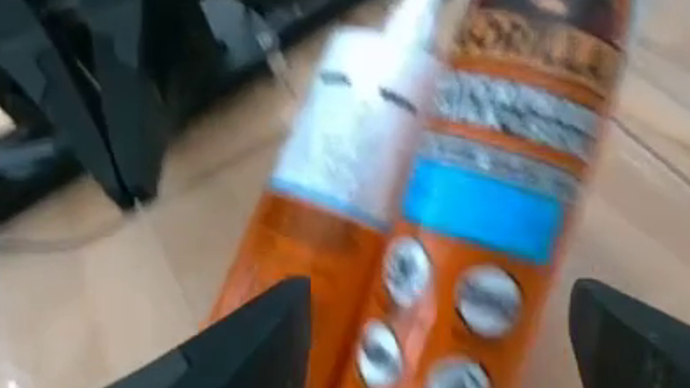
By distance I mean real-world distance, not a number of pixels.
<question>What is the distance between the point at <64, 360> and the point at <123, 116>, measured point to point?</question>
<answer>~19.4 centimeters</answer>
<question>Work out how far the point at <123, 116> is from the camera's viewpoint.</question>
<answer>~15.9 centimeters</answer>
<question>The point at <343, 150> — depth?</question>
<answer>~16.9 centimeters</answer>
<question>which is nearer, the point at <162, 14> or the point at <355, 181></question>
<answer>the point at <355, 181></answer>
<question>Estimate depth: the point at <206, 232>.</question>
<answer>~32.6 centimeters</answer>
